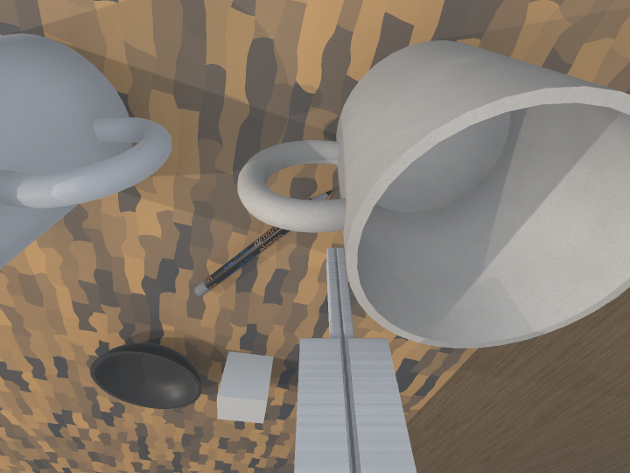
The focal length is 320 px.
More than 10 cm between the camera and the mug at [472, 202]?
yes
Based on this photo, what's the distance between point [563, 10] and the block at [244, 387]?
approximately 27.6 cm
How much distance separates the camera from the pen at [246, 255]?
approximately 19.2 cm
When you look at this picture and think about how far things are from the camera, which would you say is nearer, the block at [244, 387] or the bowl at [147, 376]?
the block
Measure how far point [490, 314] and the bowl at [147, 376] are from each other.
approximately 28.1 cm
Report the depth value at point [18, 142].
approximately 9.8 cm
Please compute the straight-line distance between the pen at [246, 255] and the mug at [472, 202].
approximately 12.7 cm
